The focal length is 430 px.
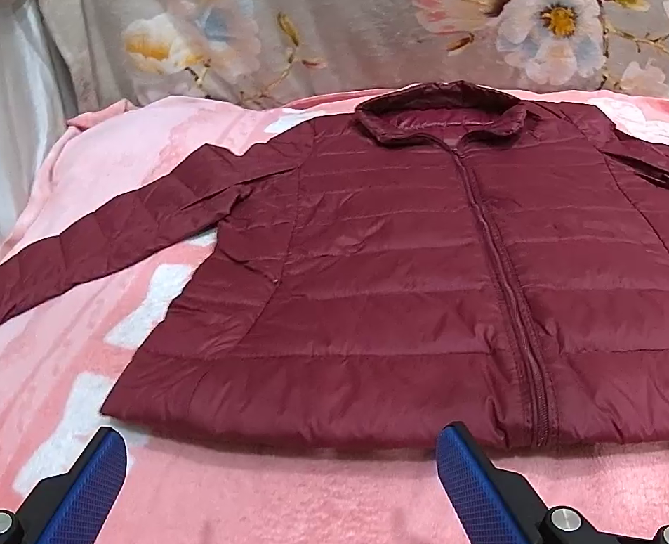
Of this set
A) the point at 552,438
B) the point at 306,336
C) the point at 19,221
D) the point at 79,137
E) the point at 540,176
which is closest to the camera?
the point at 552,438

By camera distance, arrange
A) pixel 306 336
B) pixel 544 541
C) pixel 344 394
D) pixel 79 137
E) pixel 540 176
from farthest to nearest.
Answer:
pixel 79 137 > pixel 540 176 > pixel 306 336 > pixel 344 394 > pixel 544 541

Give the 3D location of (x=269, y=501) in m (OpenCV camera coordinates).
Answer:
(-0.031, 0.118, 0.201)

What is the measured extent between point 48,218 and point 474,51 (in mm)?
748

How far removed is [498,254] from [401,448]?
0.582ft

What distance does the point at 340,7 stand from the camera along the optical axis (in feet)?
2.06

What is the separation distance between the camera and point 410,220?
38.7 centimetres

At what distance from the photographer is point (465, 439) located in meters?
0.10

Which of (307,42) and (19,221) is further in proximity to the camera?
(307,42)

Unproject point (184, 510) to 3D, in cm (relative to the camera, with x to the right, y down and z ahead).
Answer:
(-7.8, 12.7, 19.8)

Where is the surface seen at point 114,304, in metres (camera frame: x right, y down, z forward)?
(-0.204, 0.027, 0.369)

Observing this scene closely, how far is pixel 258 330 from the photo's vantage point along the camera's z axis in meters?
0.28

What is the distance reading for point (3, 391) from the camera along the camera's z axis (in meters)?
0.29

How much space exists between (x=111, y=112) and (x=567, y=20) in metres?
0.85

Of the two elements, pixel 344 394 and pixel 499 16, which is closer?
pixel 344 394

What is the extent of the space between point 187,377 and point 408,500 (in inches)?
5.75

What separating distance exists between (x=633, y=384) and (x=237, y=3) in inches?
29.72

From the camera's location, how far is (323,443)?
0.673 feet

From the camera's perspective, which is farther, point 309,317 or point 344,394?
point 309,317

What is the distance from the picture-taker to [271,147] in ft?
1.95

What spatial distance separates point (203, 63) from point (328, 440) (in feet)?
2.48

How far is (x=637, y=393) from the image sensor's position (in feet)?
0.62

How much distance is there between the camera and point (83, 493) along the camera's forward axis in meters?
0.07
